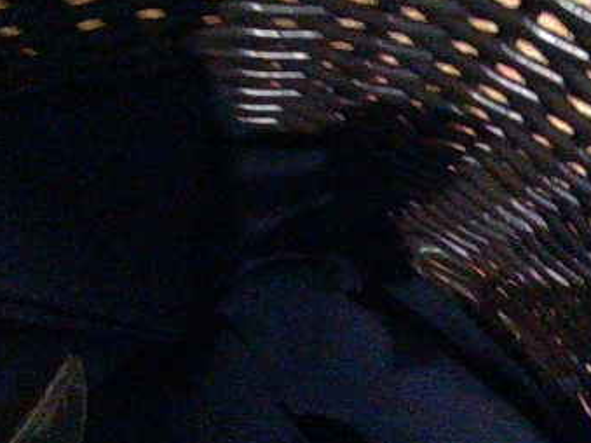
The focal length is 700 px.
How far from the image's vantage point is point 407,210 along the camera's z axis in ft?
0.668

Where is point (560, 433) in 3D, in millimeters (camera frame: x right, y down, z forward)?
(78, 62, 203)

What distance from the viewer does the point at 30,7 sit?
12.5 cm

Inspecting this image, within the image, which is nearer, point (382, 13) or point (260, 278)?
point (382, 13)

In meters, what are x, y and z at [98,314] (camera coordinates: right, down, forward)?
(-0.042, 0.020, 0.147)

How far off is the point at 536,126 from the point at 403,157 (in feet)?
0.135

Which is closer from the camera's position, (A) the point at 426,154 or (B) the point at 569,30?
(B) the point at 569,30

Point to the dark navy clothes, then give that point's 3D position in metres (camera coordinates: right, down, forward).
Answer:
(316,379), at (0.006, 0.042, 0.187)

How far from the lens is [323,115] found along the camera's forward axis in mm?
178

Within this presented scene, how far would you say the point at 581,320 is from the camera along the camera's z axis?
0.617ft

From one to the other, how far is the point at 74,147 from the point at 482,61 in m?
0.090

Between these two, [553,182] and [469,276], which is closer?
[553,182]

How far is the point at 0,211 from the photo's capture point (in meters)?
0.143

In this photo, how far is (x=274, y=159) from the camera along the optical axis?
18.3cm

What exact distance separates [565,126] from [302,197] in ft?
0.232

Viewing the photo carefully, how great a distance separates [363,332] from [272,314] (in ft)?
0.085

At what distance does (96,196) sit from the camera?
0.151 metres

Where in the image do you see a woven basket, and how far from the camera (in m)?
(523, 13), 0.130 m

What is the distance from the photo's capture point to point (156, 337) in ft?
0.511
